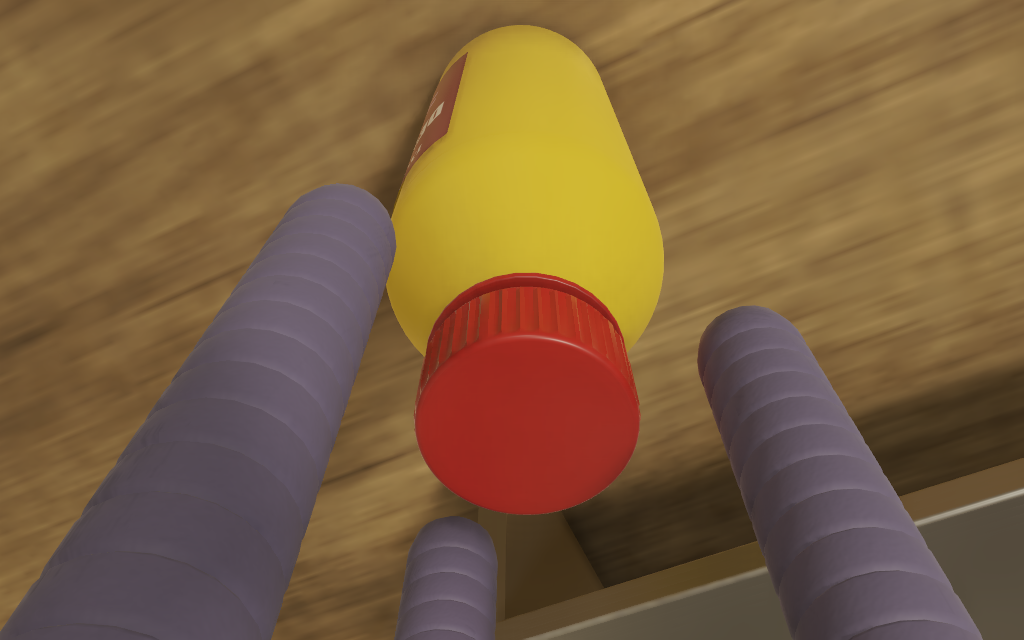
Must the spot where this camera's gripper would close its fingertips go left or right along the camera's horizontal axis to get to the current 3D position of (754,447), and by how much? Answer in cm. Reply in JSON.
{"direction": "right", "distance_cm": 3.0}

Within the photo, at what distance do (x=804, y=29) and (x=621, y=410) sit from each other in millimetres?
210

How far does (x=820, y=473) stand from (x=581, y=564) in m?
0.312

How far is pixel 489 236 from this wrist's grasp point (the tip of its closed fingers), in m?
0.026

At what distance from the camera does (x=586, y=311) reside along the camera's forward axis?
0.130 m

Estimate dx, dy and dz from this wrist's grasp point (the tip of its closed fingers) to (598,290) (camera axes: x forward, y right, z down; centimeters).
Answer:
(0.7, 1.5, -1.4)

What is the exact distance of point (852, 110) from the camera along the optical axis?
0.963ft

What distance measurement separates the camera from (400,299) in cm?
16.7

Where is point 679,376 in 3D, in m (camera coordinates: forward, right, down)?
(0.350, 0.073, 0.025)

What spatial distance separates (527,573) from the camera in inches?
11.96

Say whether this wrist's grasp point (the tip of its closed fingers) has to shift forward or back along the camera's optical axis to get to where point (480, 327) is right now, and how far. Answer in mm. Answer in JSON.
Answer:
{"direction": "back", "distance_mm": 18}

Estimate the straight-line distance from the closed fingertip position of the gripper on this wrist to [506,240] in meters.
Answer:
0.024

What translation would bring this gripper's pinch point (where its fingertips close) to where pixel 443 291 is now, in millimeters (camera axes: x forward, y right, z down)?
(9, -13, -14)

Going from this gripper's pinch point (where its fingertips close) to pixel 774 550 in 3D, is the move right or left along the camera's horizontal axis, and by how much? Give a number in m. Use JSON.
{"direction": "right", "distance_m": 0.029}

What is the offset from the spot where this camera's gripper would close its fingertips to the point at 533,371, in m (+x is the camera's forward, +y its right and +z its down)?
(-0.019, 0.003, -0.001)

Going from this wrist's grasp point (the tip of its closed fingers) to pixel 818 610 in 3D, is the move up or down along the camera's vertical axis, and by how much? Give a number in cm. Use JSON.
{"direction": "down", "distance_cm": 2.0}

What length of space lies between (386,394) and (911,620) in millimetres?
296

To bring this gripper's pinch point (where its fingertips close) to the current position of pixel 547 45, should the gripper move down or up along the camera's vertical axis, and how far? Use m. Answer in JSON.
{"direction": "up", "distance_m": 0.094}

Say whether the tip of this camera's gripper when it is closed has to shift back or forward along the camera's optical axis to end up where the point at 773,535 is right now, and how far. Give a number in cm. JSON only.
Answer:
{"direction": "back", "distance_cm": 4.9}

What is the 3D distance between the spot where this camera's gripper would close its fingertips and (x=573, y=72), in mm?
118
